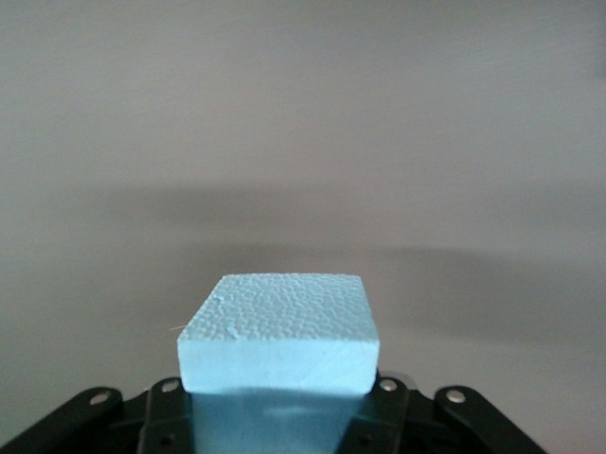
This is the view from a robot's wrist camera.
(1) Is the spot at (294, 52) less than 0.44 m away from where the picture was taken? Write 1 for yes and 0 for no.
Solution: 1
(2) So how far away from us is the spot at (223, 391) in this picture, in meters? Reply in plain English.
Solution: Close to 0.107 m.
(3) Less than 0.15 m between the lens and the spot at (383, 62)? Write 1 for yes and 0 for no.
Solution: 0
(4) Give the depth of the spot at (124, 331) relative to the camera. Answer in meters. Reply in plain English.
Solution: It's 0.343 m away.
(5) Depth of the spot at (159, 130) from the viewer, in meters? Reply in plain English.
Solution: It's 0.280 m away.
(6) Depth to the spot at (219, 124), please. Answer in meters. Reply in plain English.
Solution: 0.272 m, roughly.
